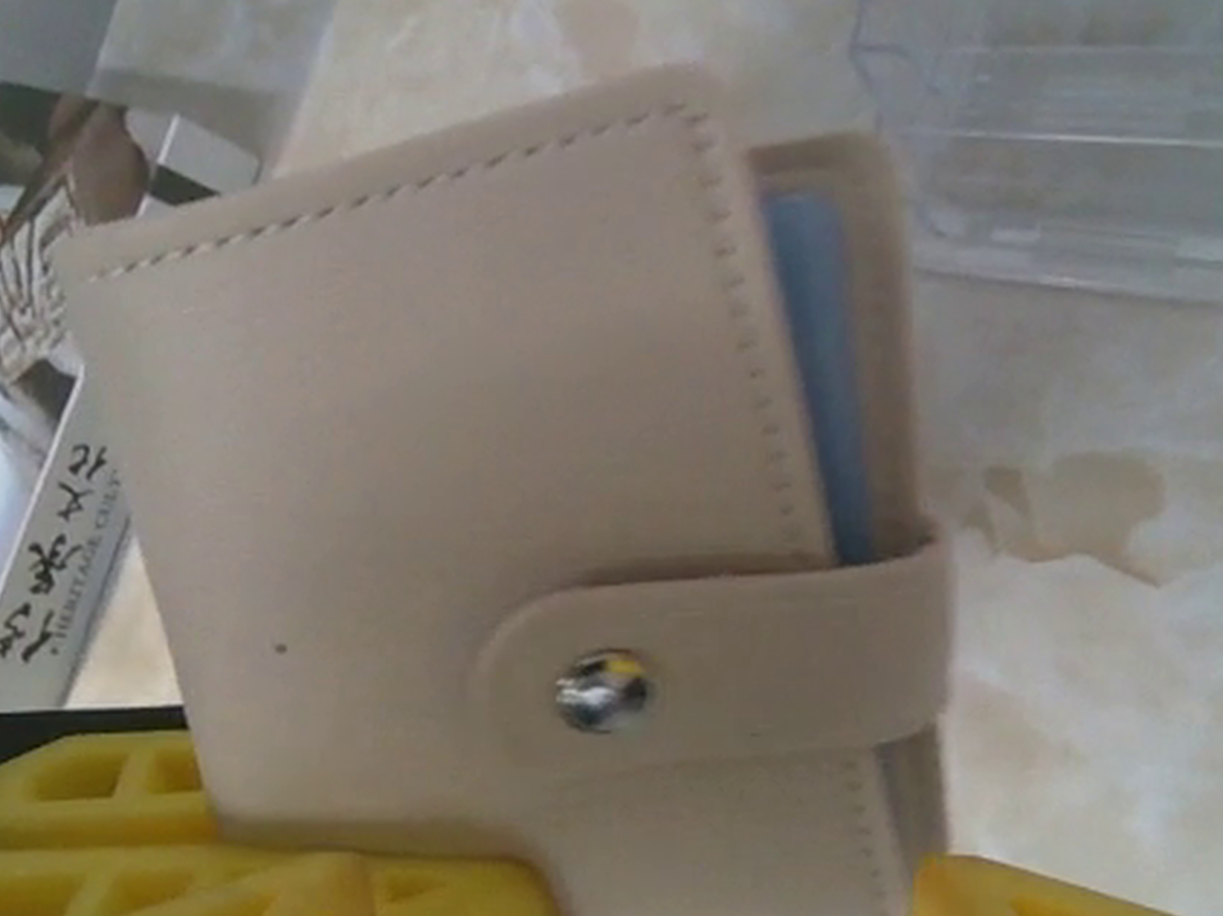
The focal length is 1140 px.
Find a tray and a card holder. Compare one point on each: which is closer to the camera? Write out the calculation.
Tray: at (1215, 36), depth ≈ 25.7 cm
Card holder: at (462, 442), depth ≈ 10.5 cm
Compare the depths: 10.5 < 25.7
Closer to the camera: card holder
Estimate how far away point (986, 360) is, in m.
0.272
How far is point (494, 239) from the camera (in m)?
0.099
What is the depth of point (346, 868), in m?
0.086
